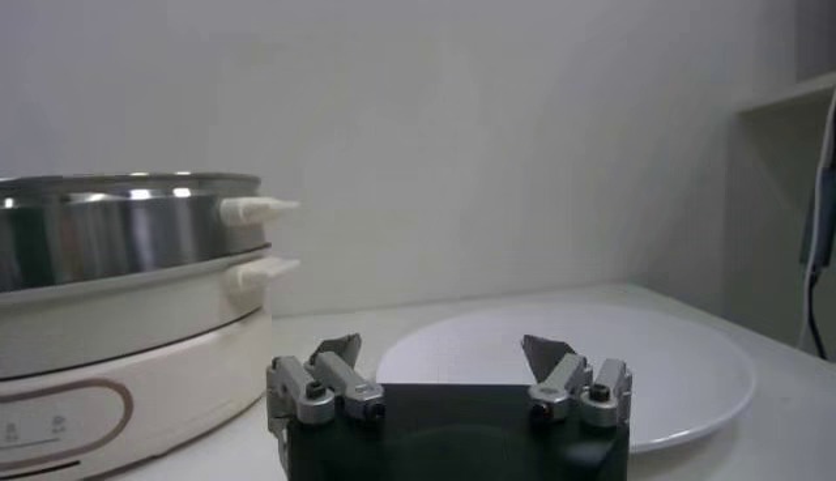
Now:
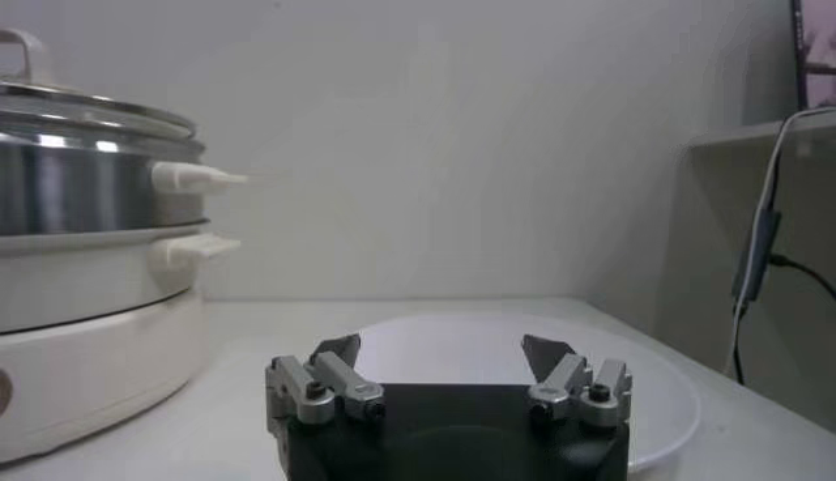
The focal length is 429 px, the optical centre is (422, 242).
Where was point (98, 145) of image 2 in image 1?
[175, 192]
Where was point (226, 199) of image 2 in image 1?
[282, 223]
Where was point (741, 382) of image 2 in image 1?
[820, 353]
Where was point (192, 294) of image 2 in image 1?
[263, 312]
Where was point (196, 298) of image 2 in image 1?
[267, 315]
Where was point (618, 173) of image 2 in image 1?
[660, 150]
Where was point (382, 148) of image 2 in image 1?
[419, 157]
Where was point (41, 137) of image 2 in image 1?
[131, 193]
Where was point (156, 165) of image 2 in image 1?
[222, 202]
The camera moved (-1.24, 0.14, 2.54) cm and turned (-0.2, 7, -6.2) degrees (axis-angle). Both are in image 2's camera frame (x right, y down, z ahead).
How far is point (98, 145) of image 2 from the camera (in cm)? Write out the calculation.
Match in image 1: (175, 192)
Lens distortion: small
With the camera's turn undone = (175, 192) rotated by (0.2, -7, 6.2) degrees = (107, 155)
Disparity in y = 155 − 145 = 10 px
Pixels from centre = 155 − 242 = -87 px
Depth = (focal length × move down − pixels from centre × move ahead) ÷ disparity = (429 × 0.14 − (-87) × 2.54) ÷ 10 = (60.06 − (-220.98)) ÷ 10 = 281.04 ÷ 10 = 28.1 cm
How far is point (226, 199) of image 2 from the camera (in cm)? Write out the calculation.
Match in image 1: (282, 223)
Lens distortion: small
With the camera's turn undone = (282, 223) rotated by (0.2, -7, 6.2) degrees = (225, 202)
Disparity in y = 202 − 199 = 3 px, too small to triangulate
Depth ≈ 67.4 cm
